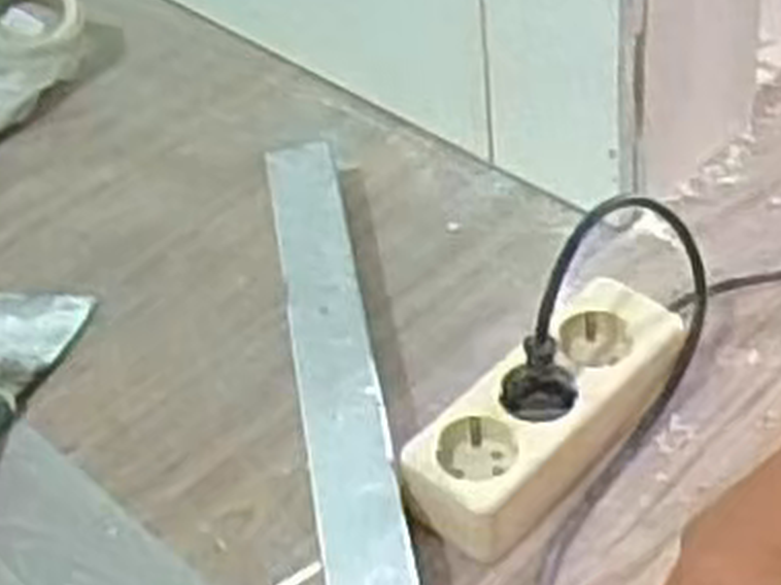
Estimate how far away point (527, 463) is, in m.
0.649
